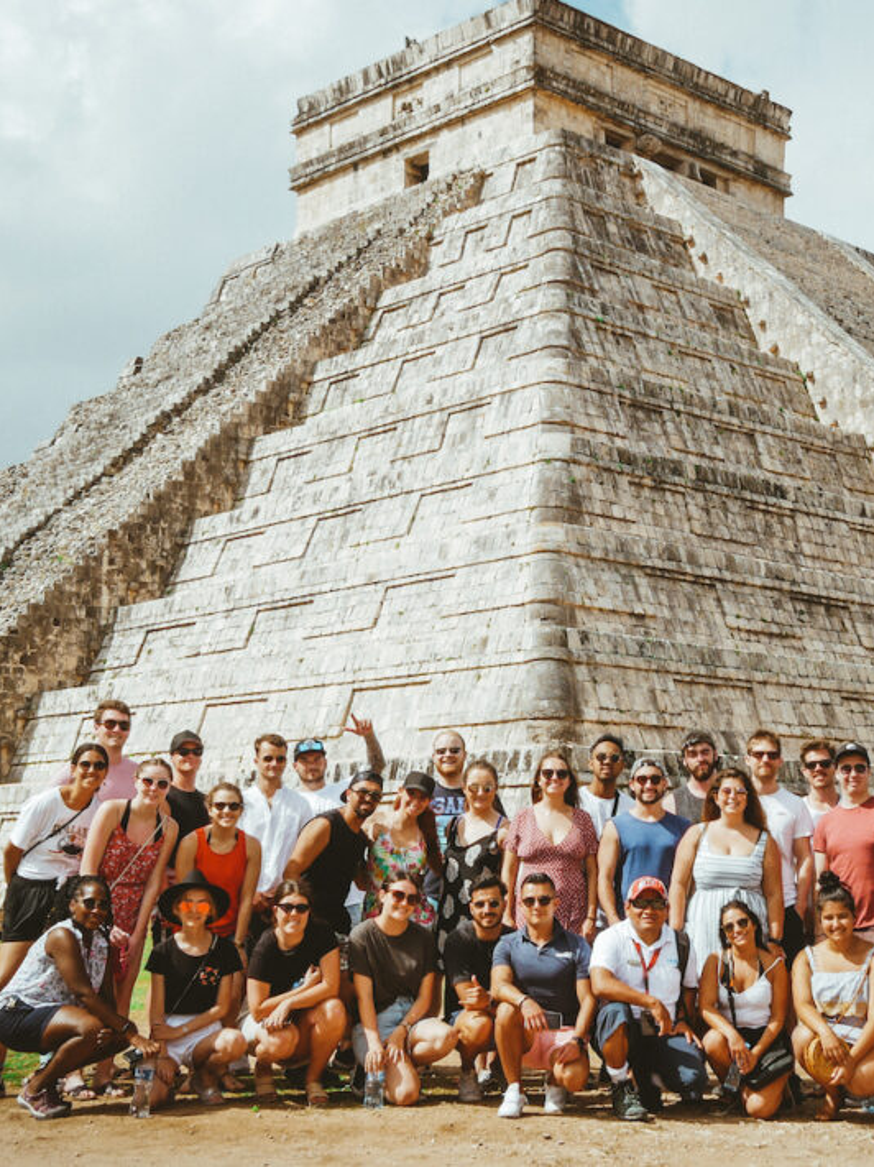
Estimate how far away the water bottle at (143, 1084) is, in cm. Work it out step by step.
Edge pixels: (144, 1058), (142, 1118)
True size: about 25.0 cm
Size in the image = sqrt((144 - 142)^2 + (1118 - 1058)^2) = 60 px
Focal length: about 1540 px
Distance = focal length * true size / size in the image = 1540 * 25.0 / 60 = 641.7 cm
